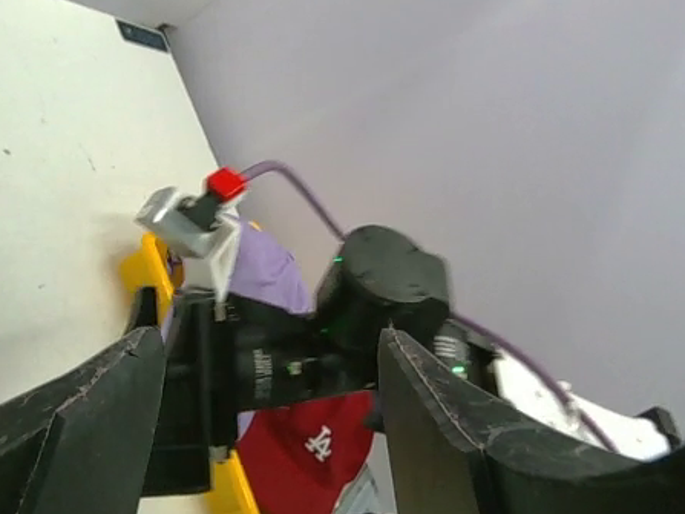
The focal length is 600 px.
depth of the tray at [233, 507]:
61.2cm
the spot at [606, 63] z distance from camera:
78.2cm
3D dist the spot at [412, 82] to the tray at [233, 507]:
60.9cm
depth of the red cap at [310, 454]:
68.2cm
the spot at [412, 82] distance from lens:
87.2cm
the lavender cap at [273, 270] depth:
65.8cm
